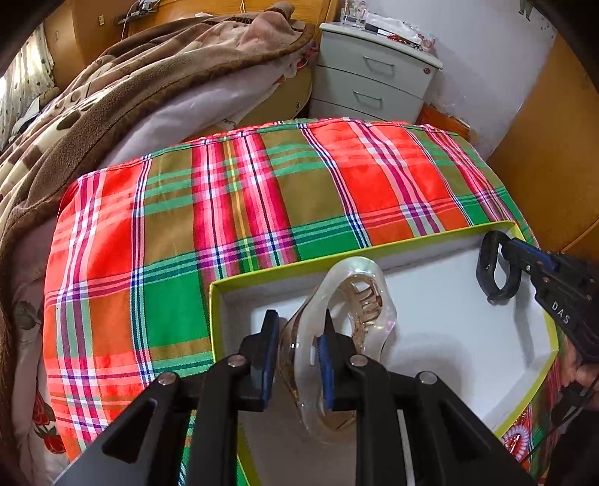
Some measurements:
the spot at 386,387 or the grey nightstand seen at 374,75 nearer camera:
The spot at 386,387
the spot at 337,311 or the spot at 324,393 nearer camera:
The spot at 324,393
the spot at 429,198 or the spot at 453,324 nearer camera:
The spot at 453,324
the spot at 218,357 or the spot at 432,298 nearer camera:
The spot at 218,357
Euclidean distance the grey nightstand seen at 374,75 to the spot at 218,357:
82.6 cm
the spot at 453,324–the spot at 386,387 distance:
11.1 cm
